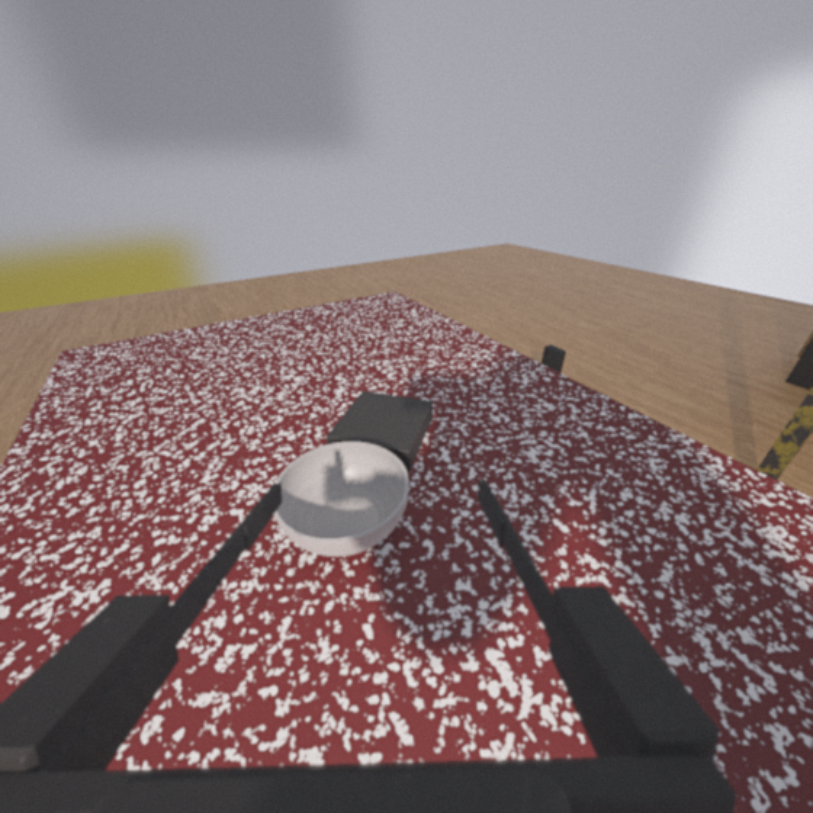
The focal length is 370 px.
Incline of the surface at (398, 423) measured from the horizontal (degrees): 0°
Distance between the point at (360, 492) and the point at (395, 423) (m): 0.080 metres
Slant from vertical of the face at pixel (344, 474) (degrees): 38°
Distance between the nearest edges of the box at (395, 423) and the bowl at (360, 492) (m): 0.023 metres
